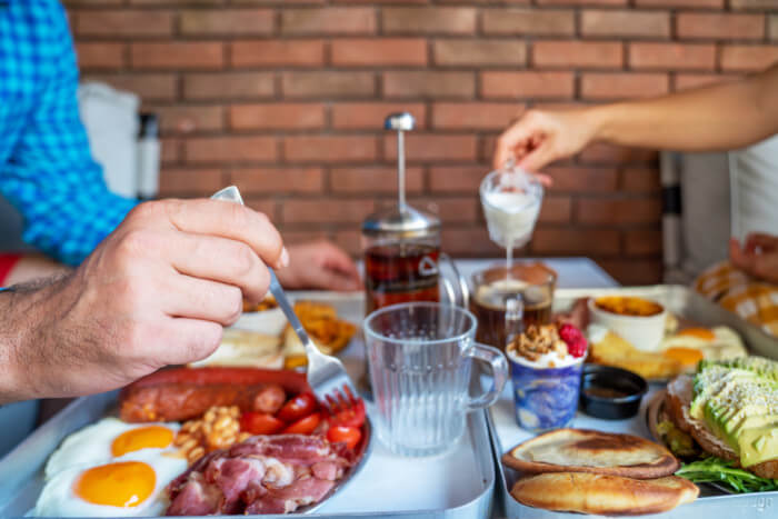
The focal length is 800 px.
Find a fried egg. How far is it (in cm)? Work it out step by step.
Position in the image: (109, 443)
Opposite edges: (49, 457), (179, 427)
Apparent size = √((179 − 49)² + (457 − 427)²) = 133 px
True size ≈ 10.8 cm
Depth = focal length × true size ÷ apparent size = 800 × 10.8 ÷ 133 = 65.0 cm
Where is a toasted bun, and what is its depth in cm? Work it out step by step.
Position in the image: (591, 453)
Opposite edges: (502, 456), (678, 462)
Apparent size = √((678 − 502)² + (462 − 456)²) = 176 px
True size ≈ 12.8 cm
Depth = focal length × true size ÷ apparent size = 800 × 12.8 ÷ 176 = 58.2 cm
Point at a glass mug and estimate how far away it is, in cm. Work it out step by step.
Position in the image: (426, 375)
Opposite edges: (425, 455), (427, 302)
Apparent size = √((427 − 425)² + (455 − 302)²) = 153 px
True size ≈ 12.2 cm
Depth = focal length × true size ÷ apparent size = 800 × 12.2 ÷ 153 = 63.8 cm
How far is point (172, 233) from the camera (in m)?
0.518
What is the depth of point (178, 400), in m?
0.687
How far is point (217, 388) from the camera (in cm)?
69.9
